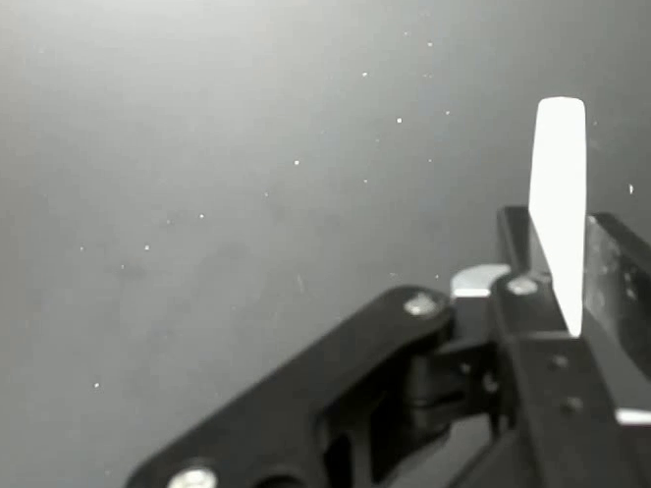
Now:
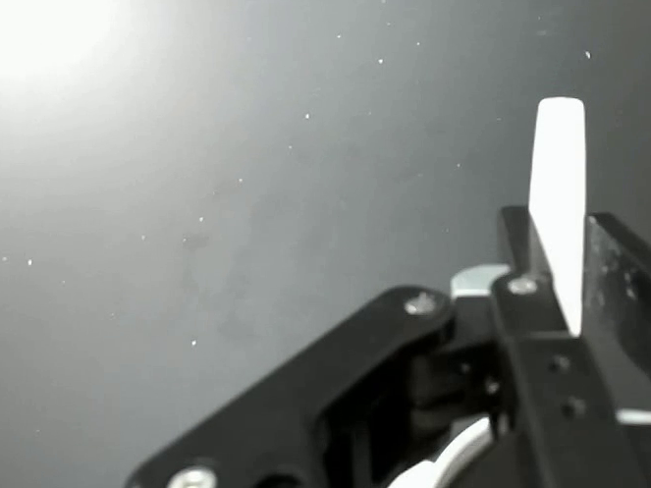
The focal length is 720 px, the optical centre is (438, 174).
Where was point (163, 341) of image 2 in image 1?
[68, 372]
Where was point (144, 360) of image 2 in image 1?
[43, 387]
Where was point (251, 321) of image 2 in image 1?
[162, 381]
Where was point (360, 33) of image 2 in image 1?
[389, 79]
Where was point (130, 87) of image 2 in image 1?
[120, 64]
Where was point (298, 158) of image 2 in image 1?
[271, 210]
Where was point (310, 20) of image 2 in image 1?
[341, 43]
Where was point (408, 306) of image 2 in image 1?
on the gripper
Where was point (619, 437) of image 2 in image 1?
on the gripper
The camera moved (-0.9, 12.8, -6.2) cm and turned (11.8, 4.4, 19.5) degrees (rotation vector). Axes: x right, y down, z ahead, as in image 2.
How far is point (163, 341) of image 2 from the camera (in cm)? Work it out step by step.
Same point in image 1: (68, 372)
Lens distortion: small
Without the rotation = (68, 372) rotated by (-11.8, -4.4, -19.5) degrees = (82, 699)
Shift in y = 699 - 341 = 358 px
Pixels from centre = 699 - 174 = 525 px
Depth = (focal length * move down - pixels from centre * move ahead) / shift = (720 * 12.8 - 525 * (-6.2)) / 358 = (9216 - (-3255)) / 358 = 12471 / 358 = 34.8 cm
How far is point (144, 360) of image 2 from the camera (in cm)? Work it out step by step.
Same point in image 1: (43, 387)
Lens distortion: small
Without the rotation = (43, 387) rotated by (-11.8, -4.4, -19.5) degrees = (57, 729)
Shift in y = 729 - 360 = 369 px
Pixels from centre = 729 - 174 = 555 px
Depth = (focal length * move down - pixels from centre * move ahead) / shift = (720 * 12.8 - 555 * (-6.2)) / 369 = (9216 - (-3441)) / 369 = 12657 / 369 = 34.3 cm
